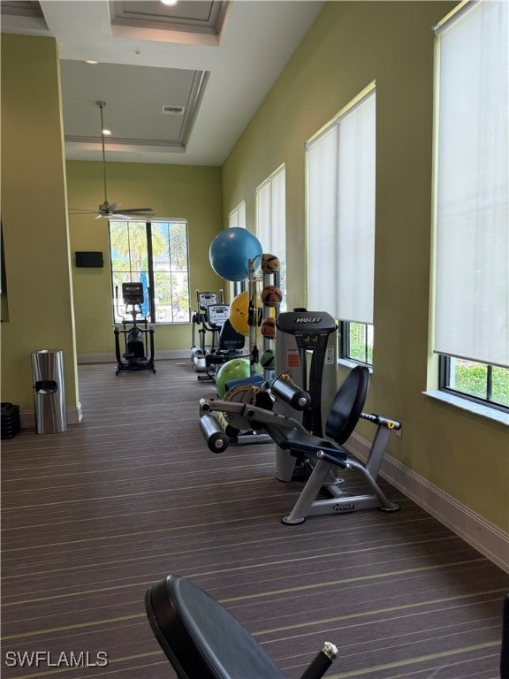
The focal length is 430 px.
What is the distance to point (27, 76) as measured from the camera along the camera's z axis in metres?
4.41

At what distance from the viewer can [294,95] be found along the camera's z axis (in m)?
4.75

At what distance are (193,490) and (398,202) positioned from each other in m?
2.49

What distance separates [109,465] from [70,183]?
6948mm

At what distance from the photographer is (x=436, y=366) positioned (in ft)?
8.92

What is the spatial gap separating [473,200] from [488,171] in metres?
0.15

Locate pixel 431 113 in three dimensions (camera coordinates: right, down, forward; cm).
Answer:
(106, -135, 259)

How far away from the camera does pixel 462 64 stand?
92.6 inches

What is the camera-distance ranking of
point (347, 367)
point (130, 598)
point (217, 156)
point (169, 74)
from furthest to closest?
point (217, 156), point (169, 74), point (347, 367), point (130, 598)

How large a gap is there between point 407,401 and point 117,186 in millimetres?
7882

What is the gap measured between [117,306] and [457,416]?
7.75 m

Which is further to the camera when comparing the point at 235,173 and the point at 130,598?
the point at 235,173

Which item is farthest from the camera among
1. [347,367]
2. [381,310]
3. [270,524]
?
[347,367]

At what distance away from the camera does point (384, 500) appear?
2.75 meters

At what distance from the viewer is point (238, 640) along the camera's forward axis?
0.70 meters

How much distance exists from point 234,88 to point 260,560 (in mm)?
5495

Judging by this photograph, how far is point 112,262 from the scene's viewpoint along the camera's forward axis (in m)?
8.96

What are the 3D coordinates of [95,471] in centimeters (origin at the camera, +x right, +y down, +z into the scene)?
(-129, 107, 351)

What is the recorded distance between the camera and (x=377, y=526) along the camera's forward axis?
8.51 feet

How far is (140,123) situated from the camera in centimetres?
719

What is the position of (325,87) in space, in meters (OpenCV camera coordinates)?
(0.65, -2.32, 3.97)

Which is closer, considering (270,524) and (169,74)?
(270,524)
